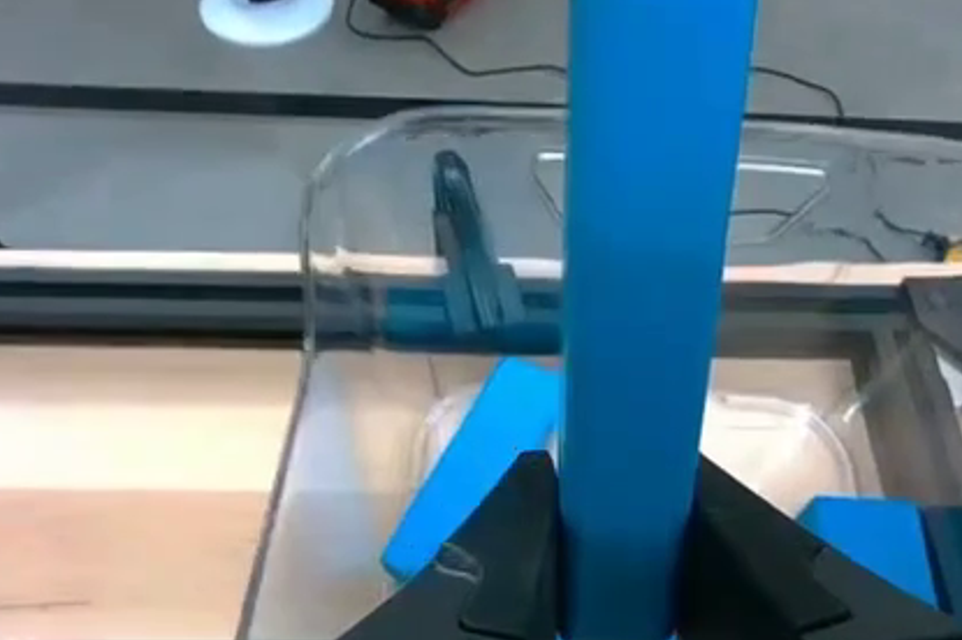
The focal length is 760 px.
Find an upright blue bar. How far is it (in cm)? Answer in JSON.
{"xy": [654, 274], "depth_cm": 7.5}
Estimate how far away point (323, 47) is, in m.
1.67
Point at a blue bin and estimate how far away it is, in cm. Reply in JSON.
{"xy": [694, 451], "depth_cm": 8.3}
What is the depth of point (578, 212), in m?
0.07
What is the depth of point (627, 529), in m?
0.09
